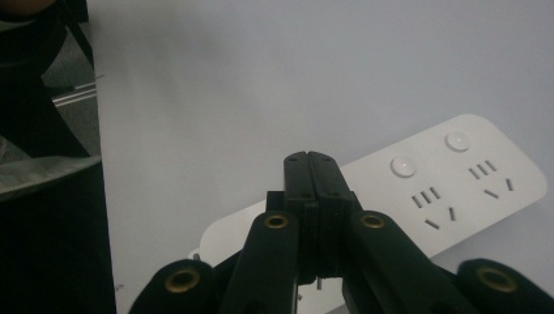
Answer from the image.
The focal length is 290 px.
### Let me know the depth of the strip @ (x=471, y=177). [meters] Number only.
0.172

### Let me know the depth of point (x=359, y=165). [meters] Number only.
0.179

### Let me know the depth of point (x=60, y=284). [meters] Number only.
0.216

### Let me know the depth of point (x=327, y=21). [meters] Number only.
0.305

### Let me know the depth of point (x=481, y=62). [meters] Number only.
0.267

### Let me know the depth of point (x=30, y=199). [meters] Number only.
0.253

